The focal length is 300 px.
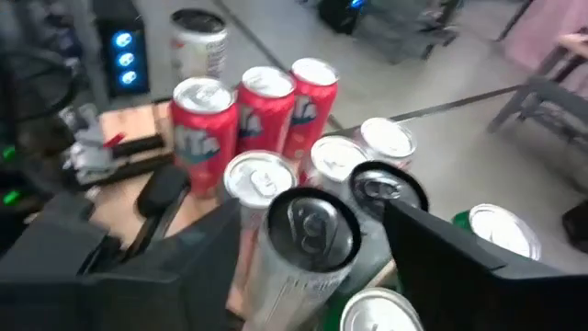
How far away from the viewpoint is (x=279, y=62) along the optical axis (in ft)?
8.581

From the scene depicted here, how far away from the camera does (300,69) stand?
1.132 feet

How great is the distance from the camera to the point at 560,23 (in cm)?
330.3

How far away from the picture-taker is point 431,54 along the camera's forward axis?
346.5 cm

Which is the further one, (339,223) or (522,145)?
(522,145)

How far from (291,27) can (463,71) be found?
6.485 ft

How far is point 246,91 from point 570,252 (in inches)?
90.36

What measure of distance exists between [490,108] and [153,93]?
2.912 meters

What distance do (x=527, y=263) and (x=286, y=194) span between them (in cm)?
12.2

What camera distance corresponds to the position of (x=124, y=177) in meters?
0.498

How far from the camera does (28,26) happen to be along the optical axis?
1784 mm

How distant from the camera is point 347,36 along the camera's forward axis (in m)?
3.346

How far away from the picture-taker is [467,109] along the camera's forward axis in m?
2.707

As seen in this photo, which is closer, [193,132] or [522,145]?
[193,132]

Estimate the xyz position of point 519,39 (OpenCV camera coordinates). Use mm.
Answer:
(2861, -1531, 3689)

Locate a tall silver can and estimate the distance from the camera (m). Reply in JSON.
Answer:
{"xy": [308, 243], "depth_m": 0.154}

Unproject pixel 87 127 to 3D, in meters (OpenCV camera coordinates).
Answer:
(-0.368, -0.063, 0.532)
